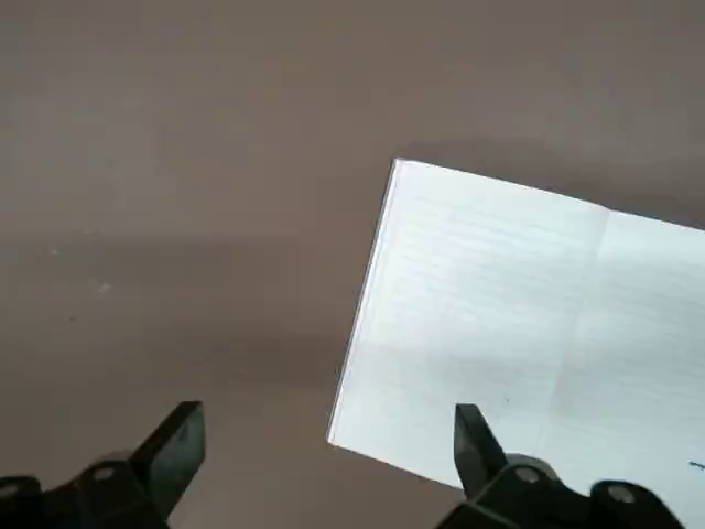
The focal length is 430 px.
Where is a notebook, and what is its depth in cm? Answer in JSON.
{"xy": [546, 309], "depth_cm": 28.5}
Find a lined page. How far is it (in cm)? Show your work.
Pixel: (480, 265)
Opposite edges: (429, 477), (502, 182)
Size in pixels = √((502 − 429)² + (477 − 182)²) = 304 px
Physical size ≈ 21.4 cm
Distance = focal length × physical size ÷ size in pixels = 430 × 21.4 ÷ 304 = 30.3 cm
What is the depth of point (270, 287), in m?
0.301
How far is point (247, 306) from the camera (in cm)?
30.4
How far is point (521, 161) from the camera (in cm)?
27.8
